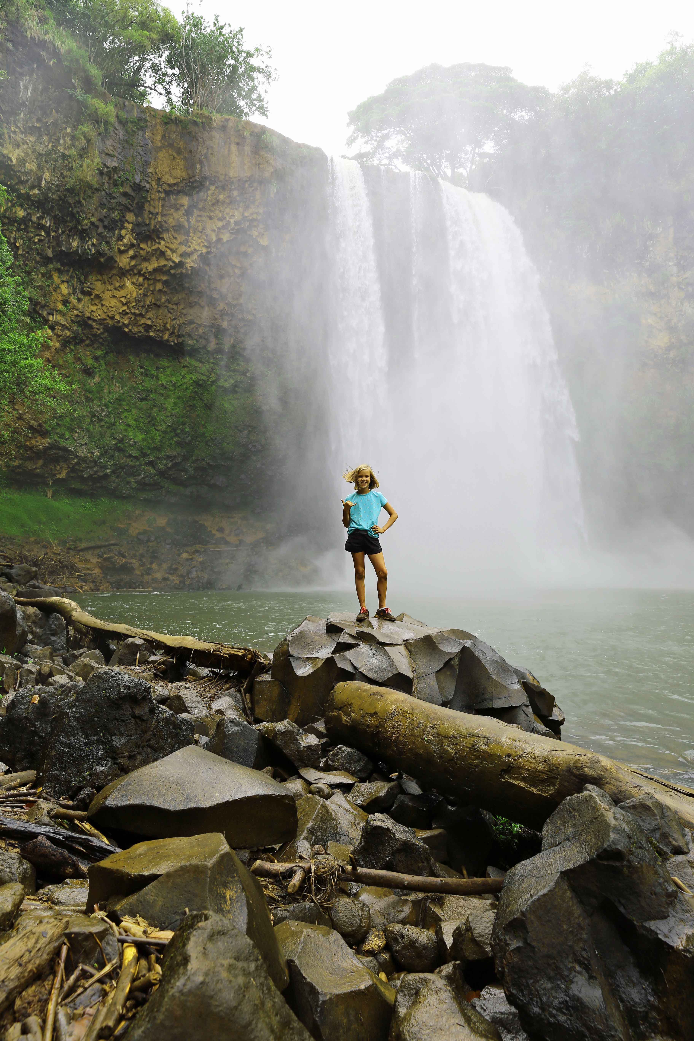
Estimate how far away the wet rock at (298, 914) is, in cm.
192.9
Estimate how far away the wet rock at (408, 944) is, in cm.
185.7
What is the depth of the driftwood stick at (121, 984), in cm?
120.9
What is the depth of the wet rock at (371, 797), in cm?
291.0
